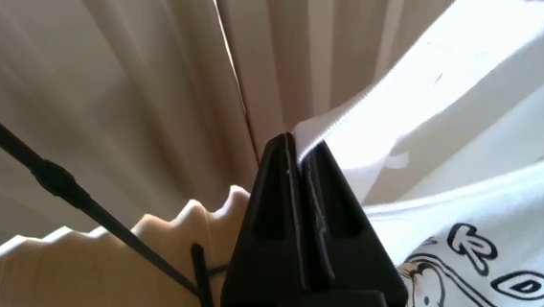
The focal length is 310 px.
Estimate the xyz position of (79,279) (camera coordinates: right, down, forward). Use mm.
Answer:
(-729, 478, 1158)

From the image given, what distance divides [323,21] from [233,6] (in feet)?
0.733

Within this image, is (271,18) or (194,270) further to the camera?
(194,270)

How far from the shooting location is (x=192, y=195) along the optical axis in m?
1.160

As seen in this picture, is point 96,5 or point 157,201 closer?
point 96,5

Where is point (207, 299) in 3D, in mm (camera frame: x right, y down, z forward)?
(-222, 501, 1055)

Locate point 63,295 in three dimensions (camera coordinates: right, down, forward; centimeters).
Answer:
(-77.2, 52.4, 112.9)

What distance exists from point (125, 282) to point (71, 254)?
0.270 meters

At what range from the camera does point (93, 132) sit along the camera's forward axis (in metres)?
0.812

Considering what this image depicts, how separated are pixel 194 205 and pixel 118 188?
0.318 m

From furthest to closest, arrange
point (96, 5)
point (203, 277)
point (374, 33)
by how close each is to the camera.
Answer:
point (203, 277), point (374, 33), point (96, 5)

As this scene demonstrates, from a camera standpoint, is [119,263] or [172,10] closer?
[172,10]

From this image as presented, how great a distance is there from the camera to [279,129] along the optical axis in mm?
1010

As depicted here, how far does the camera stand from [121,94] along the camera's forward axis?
29.77 inches

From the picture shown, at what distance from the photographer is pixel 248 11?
0.699 meters

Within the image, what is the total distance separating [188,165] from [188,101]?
0.865 feet

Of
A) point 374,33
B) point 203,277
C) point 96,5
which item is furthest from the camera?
point 203,277

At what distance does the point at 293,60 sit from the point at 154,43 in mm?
347

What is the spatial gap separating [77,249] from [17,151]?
41.90 inches

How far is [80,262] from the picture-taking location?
3.904ft

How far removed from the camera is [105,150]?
0.870 metres

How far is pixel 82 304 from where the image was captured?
3.614 ft

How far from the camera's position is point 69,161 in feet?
2.795
